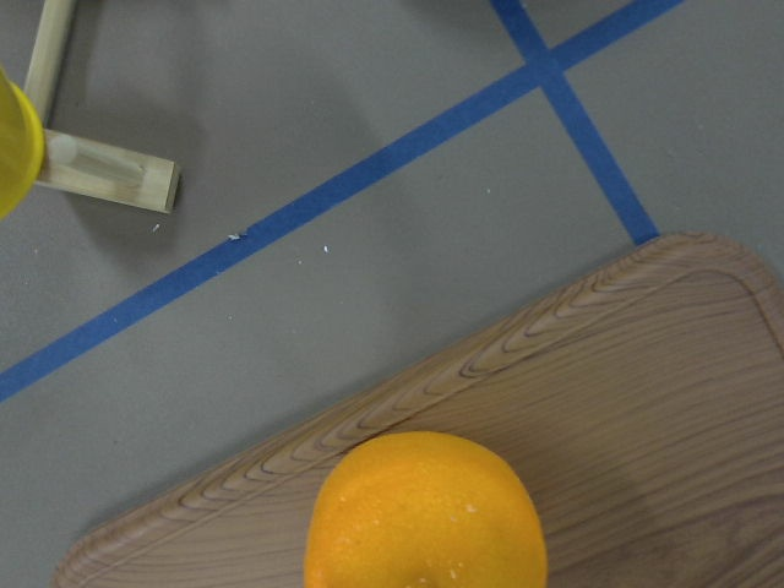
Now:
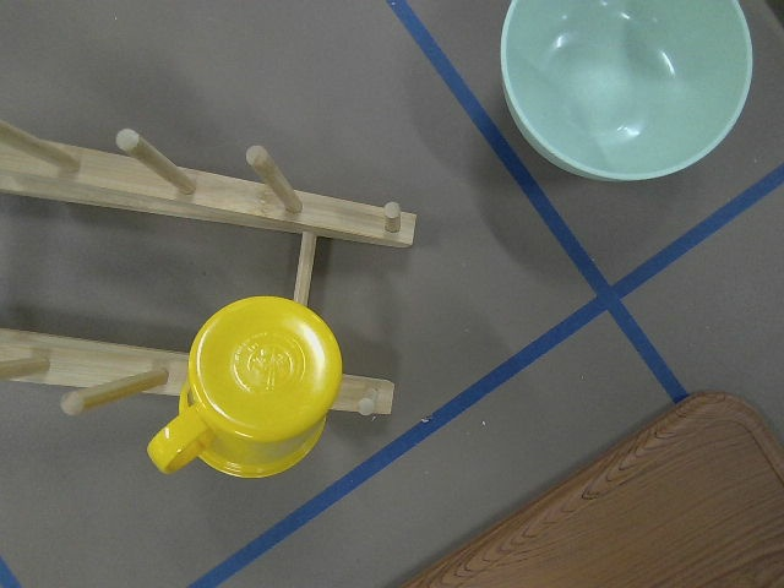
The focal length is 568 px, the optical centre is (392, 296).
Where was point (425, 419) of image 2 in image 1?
[235, 236]
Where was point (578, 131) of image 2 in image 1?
out of view
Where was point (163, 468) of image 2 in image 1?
out of view
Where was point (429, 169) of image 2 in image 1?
out of view
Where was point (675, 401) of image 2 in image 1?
[637, 242]
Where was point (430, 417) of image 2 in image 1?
[243, 232]
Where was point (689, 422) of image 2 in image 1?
[651, 270]
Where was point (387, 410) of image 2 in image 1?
[161, 204]
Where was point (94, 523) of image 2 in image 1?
out of view
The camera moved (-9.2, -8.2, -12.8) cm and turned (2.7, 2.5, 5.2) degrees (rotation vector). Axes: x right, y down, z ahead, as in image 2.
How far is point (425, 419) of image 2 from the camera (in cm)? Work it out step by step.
Match in image 1: (235, 236)
Lens distortion: small
With the camera's turn undone = (235, 236) rotated by (-2.7, -2.5, -5.2) degrees = (205, 278)
Disparity in x = 205 - 425 = -220 px
Pixels from centre = 205 - 392 = -187 px
Depth = (focal length · move right - pixels from centre · move ahead) / disparity = (568 · (-9.2) - (-187) · (-12.8)) / (-220) = (-5225.6 - 2393.6) / (-220) = -7619.2 / (-220) = 34.6 cm
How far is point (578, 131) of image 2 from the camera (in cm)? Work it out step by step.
Match in image 1: out of view, so can't triangulate
Depth ≈ 34.4 cm
